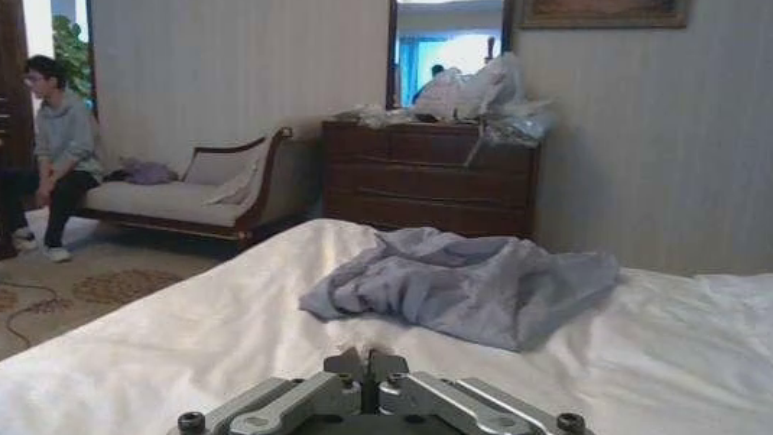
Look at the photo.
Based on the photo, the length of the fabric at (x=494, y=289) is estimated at 47 cm.
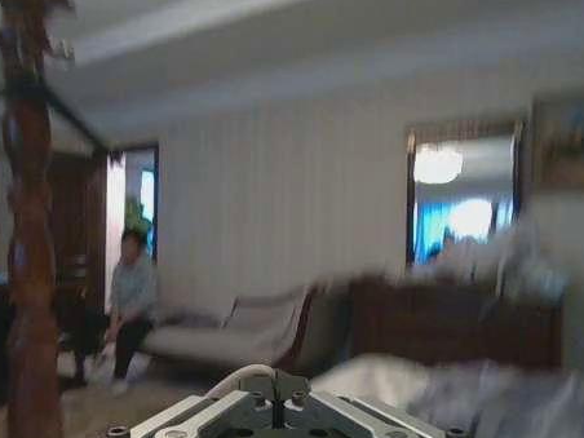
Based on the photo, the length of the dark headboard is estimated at 115 cm.
